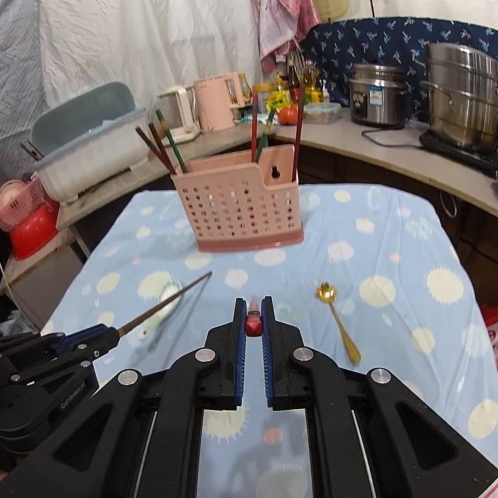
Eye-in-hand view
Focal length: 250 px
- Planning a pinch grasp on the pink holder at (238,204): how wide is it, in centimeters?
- 18 centimeters
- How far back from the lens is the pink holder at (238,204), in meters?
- 0.37 meters
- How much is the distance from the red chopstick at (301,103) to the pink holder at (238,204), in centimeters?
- 18 centimeters
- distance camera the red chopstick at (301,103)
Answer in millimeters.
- 317 millimeters
